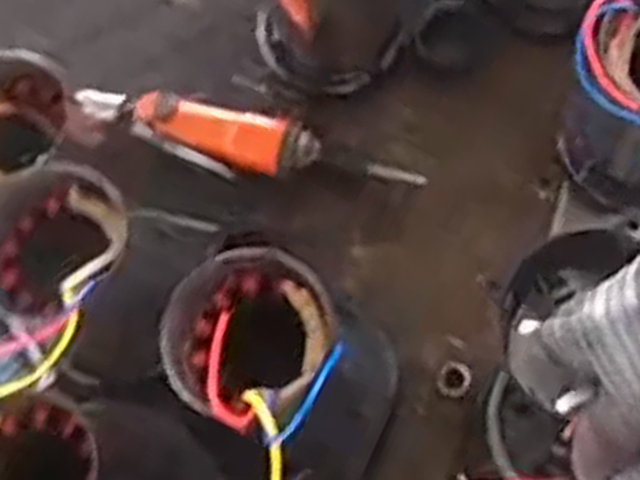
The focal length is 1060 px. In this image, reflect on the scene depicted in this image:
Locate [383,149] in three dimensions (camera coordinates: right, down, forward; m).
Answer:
(0.049, -0.068, 0.797)

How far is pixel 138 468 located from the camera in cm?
71.4

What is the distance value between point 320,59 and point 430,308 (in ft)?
0.647

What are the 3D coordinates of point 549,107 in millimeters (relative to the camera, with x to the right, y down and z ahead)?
(176, -101, 793)

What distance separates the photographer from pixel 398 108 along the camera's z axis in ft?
2.654

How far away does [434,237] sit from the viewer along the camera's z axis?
0.760 m

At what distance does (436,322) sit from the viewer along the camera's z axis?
2.429ft

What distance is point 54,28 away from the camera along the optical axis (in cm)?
88.9

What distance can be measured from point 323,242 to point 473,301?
12.1 centimetres

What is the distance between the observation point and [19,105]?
74.9cm

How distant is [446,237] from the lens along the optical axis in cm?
76.1

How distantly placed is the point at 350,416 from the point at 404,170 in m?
0.183

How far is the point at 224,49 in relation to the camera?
0.820m

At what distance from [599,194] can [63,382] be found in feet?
1.268

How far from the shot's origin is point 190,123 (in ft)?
2.580

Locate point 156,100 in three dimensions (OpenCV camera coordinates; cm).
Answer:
(-11.8, -10.3, 78.5)

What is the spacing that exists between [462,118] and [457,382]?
206mm

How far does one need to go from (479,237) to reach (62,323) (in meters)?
0.303
